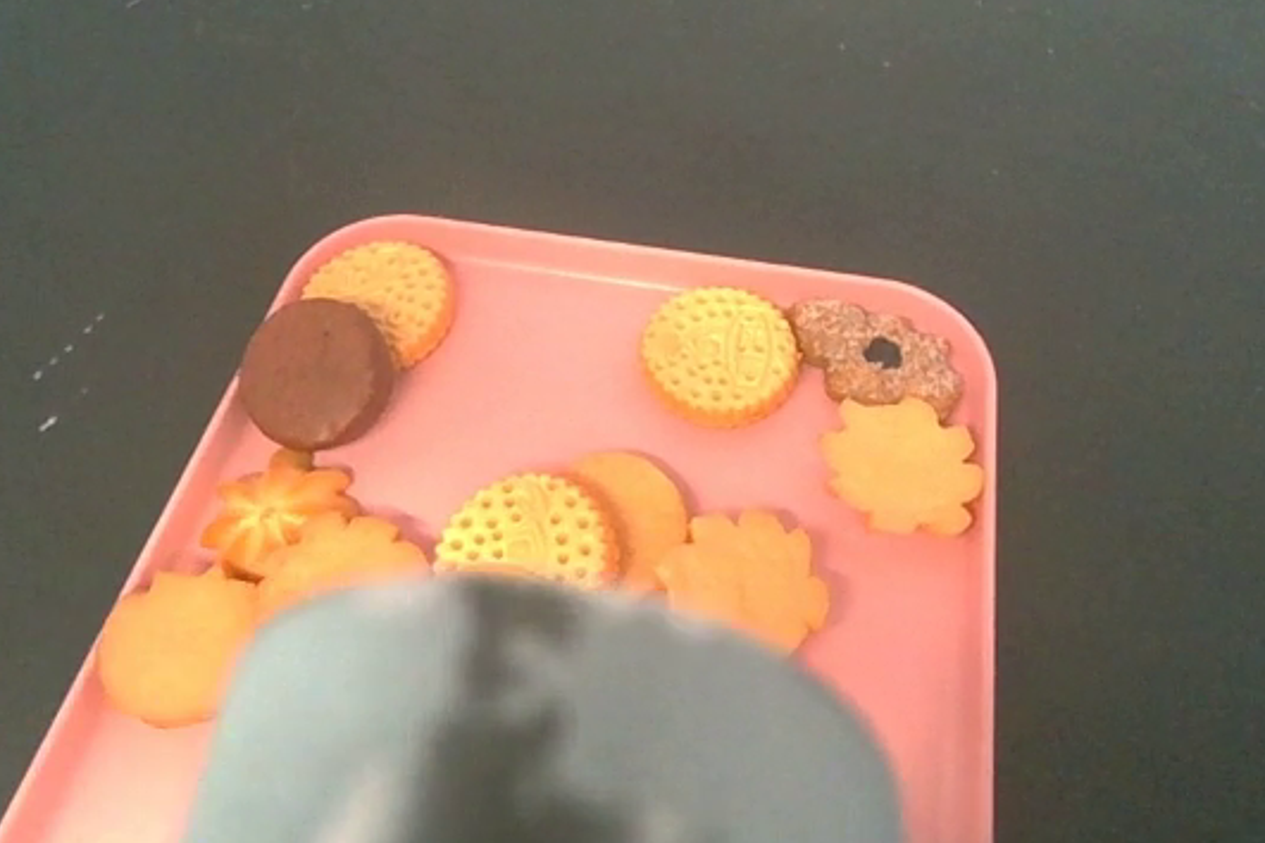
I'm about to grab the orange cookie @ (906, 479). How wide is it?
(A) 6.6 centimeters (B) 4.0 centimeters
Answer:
(B)
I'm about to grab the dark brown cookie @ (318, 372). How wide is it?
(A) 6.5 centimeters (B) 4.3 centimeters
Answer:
(B)
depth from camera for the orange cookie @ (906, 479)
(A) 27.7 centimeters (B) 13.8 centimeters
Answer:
(A)
